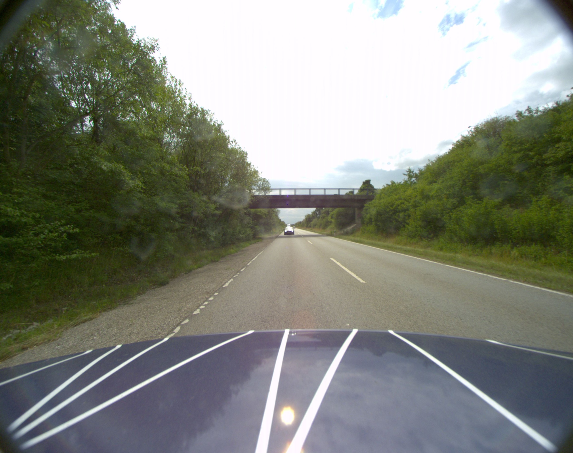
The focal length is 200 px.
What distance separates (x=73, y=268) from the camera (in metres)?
5.57

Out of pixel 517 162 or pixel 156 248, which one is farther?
pixel 517 162

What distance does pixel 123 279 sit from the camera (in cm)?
695

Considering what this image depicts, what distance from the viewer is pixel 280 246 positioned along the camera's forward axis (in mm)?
16603

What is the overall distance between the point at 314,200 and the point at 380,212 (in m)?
13.5

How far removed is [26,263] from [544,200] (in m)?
17.9

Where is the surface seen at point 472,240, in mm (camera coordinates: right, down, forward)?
(9927, 660, 10833)

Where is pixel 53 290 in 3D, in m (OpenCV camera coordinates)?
(-5.69, 1.49, 4.89)

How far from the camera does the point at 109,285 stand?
6330mm

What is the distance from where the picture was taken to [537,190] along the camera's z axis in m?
10.3

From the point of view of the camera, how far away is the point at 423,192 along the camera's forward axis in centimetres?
1896

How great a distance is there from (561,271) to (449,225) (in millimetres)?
5638

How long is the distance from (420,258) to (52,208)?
13520mm

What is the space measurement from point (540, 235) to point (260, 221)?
38949 millimetres

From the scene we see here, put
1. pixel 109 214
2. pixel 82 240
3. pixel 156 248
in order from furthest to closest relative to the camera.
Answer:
pixel 156 248 > pixel 109 214 > pixel 82 240

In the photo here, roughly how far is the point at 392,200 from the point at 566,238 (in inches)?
562

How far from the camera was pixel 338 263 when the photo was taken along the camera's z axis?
870 cm

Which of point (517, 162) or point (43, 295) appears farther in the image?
point (517, 162)

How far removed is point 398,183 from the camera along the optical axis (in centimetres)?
2689

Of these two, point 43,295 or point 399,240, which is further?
point 399,240

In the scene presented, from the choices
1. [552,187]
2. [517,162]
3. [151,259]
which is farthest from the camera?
[517,162]

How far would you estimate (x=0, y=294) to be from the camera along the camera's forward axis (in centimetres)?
385

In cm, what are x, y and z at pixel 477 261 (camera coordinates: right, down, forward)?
(864, 148, 915)
